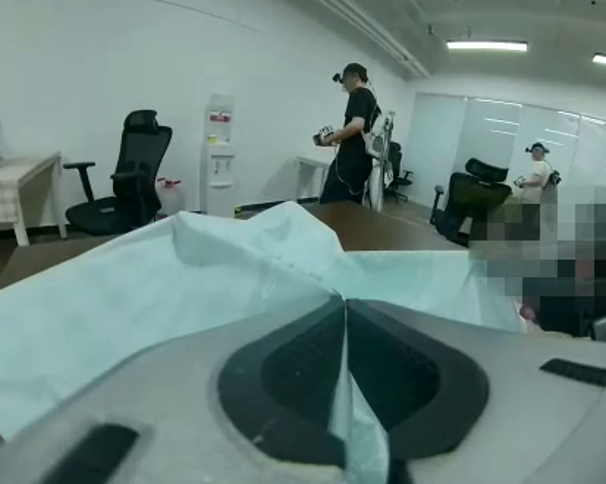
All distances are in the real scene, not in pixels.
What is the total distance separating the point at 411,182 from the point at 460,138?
1.288m

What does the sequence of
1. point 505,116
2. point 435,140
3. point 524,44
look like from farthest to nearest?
point 435,140 → point 505,116 → point 524,44

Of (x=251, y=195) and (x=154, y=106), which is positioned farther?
(x=251, y=195)

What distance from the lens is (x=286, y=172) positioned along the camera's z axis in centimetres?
280.2

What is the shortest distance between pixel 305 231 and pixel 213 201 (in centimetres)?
187.1

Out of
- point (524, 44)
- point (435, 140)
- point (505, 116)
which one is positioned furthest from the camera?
point (435, 140)

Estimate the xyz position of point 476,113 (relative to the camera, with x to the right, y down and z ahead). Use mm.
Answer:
(3041, -2158, 2712)

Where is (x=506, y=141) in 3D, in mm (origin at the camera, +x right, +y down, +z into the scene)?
(3364, -1513, 2455)

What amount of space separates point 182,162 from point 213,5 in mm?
1590

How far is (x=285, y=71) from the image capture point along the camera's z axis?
2108 mm

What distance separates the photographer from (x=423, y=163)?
3.785m

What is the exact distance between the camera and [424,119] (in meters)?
3.527

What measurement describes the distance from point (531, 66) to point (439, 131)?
6.943ft

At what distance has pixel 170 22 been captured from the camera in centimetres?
124.7

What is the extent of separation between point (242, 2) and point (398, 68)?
3.221 m

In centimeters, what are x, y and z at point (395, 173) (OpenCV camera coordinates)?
(186.3, -134.5, 405.5)

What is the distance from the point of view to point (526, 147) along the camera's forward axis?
224.1cm

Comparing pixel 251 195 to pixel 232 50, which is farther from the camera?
pixel 251 195

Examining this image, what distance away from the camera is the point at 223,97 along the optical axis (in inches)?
70.39

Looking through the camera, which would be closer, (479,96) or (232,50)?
(232,50)

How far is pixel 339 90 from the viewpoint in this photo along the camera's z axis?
105.17 inches

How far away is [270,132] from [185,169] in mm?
1038

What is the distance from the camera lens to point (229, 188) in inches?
86.57
